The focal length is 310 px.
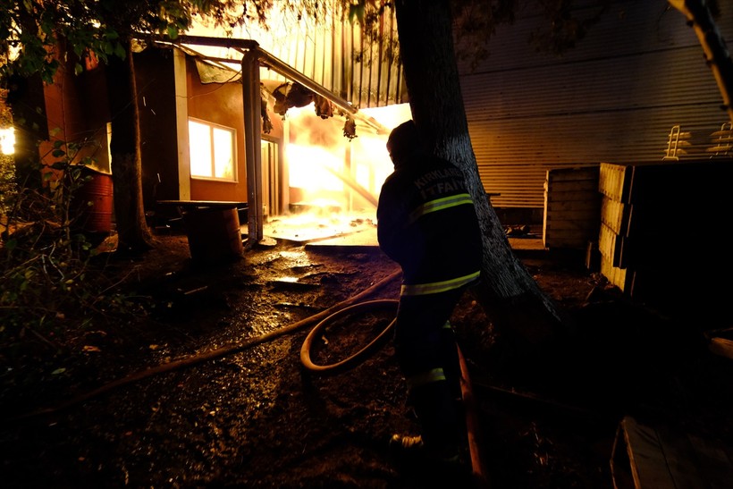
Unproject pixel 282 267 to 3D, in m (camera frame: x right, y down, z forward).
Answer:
(-1.54, 0.42, 5.65)

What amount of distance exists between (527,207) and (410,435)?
739cm

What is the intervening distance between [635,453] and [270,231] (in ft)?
26.4

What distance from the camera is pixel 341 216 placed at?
1317 centimetres

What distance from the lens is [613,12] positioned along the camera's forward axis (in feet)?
22.4

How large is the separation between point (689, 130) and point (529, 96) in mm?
3303

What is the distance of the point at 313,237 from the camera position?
24.5 ft

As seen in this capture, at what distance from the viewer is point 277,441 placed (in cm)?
224

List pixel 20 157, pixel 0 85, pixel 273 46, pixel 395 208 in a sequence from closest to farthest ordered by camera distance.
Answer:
pixel 395 208, pixel 0 85, pixel 20 157, pixel 273 46

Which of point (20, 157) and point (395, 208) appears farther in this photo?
point (20, 157)

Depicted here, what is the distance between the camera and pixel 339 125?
14.6m

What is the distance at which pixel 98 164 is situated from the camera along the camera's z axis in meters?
9.52

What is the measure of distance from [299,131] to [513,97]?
9098 millimetres

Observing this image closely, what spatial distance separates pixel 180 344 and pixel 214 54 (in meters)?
9.08

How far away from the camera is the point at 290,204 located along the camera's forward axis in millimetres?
13617

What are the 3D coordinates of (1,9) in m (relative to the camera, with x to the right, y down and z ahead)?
(-3.00, -1.93, 2.55)

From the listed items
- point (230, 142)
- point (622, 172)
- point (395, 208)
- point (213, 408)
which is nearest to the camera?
point (395, 208)

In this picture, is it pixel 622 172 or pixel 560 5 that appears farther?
pixel 560 5

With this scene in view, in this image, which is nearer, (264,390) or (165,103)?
(264,390)

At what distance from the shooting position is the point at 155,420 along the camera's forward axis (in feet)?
7.92

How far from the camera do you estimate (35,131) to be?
7.43 m

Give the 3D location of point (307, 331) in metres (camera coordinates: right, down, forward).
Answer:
(-0.71, 1.04, 3.74)

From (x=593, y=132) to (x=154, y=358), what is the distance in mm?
9344
